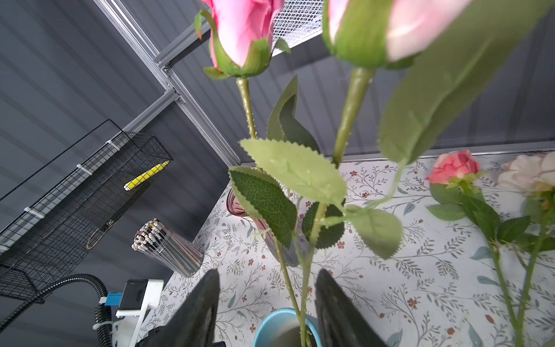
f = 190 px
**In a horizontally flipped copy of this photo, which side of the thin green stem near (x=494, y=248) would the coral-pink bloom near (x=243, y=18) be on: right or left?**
right

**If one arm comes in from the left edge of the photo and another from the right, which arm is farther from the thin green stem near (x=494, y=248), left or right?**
left

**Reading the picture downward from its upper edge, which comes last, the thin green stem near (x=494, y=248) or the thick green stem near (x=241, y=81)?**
the thin green stem

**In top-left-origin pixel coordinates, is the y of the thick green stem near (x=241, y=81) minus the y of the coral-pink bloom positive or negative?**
positive

